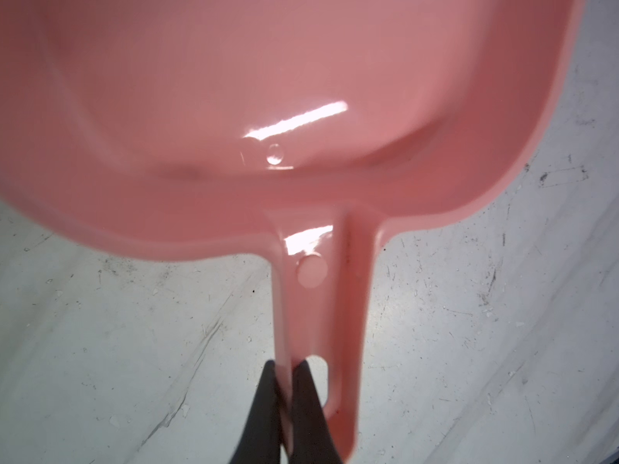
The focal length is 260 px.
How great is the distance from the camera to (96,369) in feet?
0.636

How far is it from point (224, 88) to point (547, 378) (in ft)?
1.255

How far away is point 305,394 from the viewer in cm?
7.7

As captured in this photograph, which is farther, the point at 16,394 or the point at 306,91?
the point at 16,394

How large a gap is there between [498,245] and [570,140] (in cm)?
11.4

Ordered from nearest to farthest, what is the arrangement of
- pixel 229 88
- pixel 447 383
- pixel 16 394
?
pixel 229 88
pixel 16 394
pixel 447 383

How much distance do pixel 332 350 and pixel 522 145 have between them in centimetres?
7.5

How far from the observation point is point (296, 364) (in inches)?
3.12

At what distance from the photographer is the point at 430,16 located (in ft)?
0.233

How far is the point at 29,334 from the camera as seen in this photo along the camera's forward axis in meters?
0.181

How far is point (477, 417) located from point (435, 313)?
114mm

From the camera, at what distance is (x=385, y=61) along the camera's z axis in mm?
74

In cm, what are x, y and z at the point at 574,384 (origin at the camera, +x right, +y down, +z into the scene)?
(26.9, 14.5, 29.5)

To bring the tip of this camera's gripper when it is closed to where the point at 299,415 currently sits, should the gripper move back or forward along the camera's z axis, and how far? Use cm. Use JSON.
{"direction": "back", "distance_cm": 2.4}

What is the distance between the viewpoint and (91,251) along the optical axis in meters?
0.185

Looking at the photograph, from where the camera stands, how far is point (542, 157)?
0.855ft

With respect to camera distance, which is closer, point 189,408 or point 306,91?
point 306,91

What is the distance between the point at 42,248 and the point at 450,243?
1.089 feet

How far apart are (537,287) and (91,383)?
1.328 ft

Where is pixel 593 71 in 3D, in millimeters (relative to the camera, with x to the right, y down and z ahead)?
(258, -138, 263)

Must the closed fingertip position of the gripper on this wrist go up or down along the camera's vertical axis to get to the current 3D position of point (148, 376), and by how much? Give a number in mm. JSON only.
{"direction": "down", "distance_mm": 60}

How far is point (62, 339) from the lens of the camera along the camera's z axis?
0.611 ft

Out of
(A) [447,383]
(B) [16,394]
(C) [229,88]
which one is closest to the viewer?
(C) [229,88]

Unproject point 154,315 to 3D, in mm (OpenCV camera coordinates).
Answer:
(-124, 62, 199)

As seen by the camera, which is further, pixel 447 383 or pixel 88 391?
pixel 447 383

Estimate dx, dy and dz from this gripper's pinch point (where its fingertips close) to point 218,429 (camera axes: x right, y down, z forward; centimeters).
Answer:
(-6.9, 10.8, 12.6)

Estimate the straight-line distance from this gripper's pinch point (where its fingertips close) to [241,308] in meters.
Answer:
0.129
